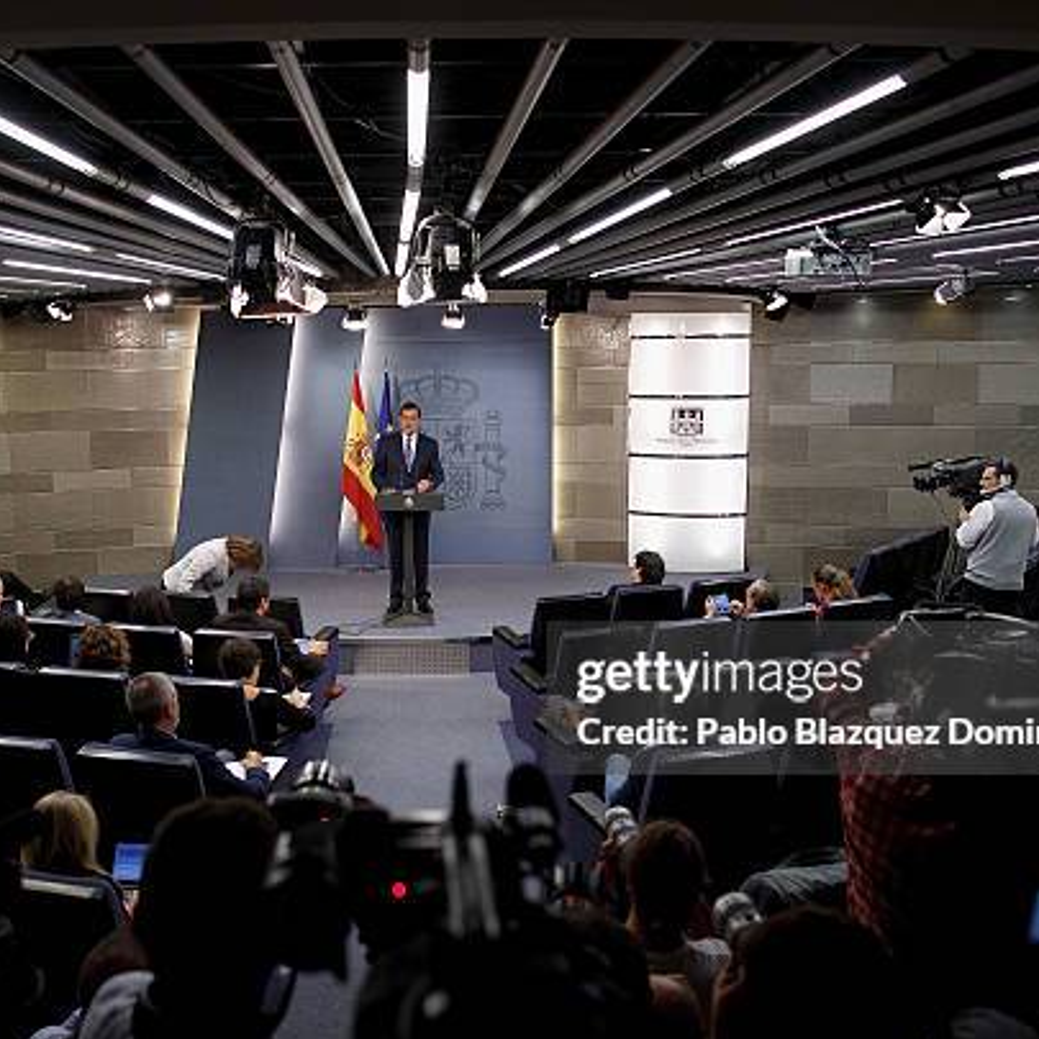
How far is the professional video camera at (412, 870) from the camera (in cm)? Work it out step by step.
Opposite edges: (269, 872), (555, 872)
Actual span: about 38.9 cm
Span in the image = 555 - 269 = 286 px
Focal length: about 1140 px
Depth = focal length * actual span / span in the image = 1140 * 38.9 / 286 = 155.1 cm
